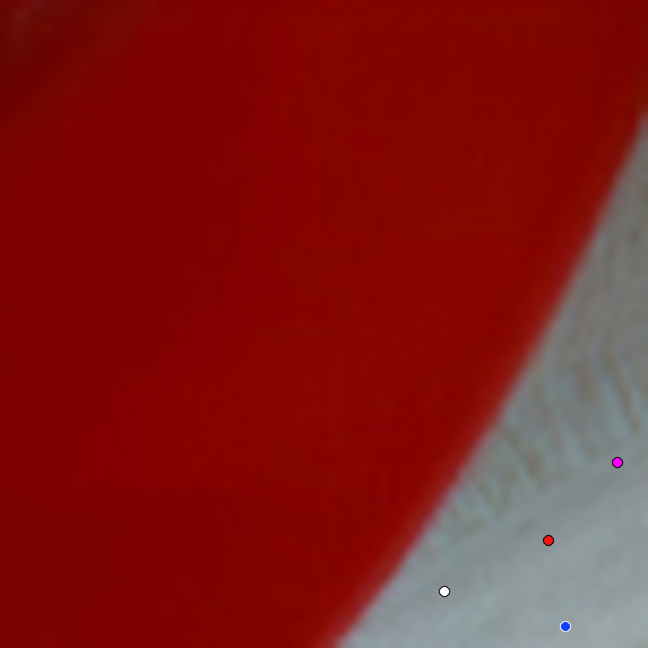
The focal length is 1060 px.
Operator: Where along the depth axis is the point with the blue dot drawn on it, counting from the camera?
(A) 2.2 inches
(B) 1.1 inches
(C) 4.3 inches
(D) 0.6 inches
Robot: C
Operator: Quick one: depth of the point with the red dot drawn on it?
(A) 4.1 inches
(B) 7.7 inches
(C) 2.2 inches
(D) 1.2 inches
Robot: A
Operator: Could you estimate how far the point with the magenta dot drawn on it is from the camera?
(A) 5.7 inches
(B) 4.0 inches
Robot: B
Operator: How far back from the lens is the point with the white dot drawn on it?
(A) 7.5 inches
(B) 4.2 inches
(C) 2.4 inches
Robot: B
